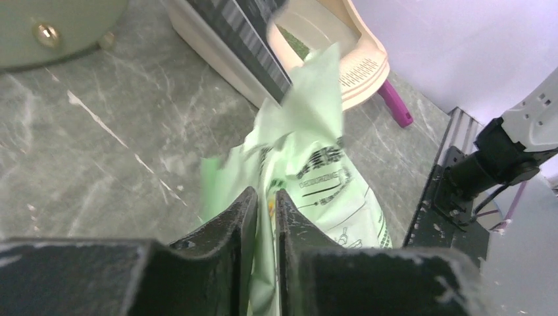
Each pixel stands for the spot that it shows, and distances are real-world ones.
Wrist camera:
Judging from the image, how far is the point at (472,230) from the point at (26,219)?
Between the point at (472,230) and the point at (26,219), the distance is 57.7 cm.
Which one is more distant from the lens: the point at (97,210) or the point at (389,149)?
Out of the point at (97,210) and the point at (389,149), the one further from the camera is the point at (389,149).
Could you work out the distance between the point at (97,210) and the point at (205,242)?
The real-world distance between the point at (97,210) and the point at (205,242) is approximately 24.6 cm.
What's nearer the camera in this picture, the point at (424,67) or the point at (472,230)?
Of the point at (424,67) and the point at (472,230), nearest the camera position is the point at (472,230).
